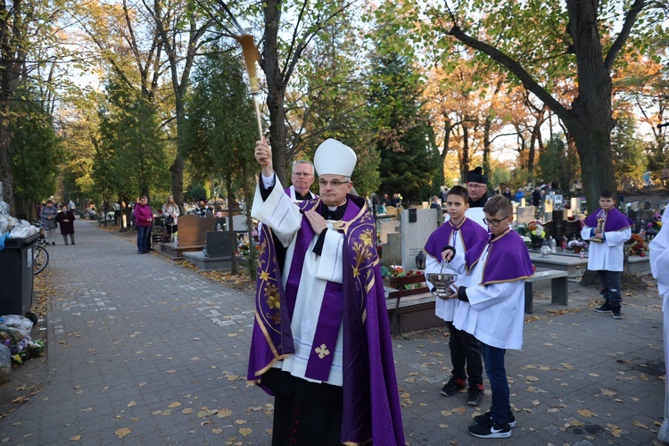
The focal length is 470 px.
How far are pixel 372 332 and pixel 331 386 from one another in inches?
16.4

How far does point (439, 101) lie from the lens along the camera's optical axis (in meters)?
35.9

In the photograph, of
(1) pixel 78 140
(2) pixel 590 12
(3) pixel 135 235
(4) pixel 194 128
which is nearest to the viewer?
(2) pixel 590 12

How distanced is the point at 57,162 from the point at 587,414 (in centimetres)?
2694

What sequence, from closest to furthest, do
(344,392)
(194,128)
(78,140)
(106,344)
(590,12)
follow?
(344,392) < (106,344) < (590,12) < (194,128) < (78,140)

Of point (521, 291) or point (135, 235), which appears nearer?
point (521, 291)

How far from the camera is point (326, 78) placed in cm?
1379

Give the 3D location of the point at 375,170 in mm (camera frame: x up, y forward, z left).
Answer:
(2802, 25469, -2179)

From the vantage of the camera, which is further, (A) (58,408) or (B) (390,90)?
(B) (390,90)

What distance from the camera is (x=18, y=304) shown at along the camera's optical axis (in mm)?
6797

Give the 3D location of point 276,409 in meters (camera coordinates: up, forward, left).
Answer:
(-1.17, 2.98, 0.37)

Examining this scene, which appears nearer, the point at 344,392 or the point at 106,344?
the point at 344,392

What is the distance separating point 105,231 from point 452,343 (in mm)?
33191

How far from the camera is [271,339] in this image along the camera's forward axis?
2.86 m

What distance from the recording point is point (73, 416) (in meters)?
4.43

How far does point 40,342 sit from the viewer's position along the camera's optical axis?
646 cm

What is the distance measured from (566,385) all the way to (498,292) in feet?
6.48

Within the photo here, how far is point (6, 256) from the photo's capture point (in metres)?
6.74

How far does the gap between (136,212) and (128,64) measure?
435 inches

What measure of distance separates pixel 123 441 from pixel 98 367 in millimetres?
2179

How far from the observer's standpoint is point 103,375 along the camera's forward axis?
5.49 metres

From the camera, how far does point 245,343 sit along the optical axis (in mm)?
6582

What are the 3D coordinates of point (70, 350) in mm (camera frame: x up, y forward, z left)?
(-1729, 6453, 3586)
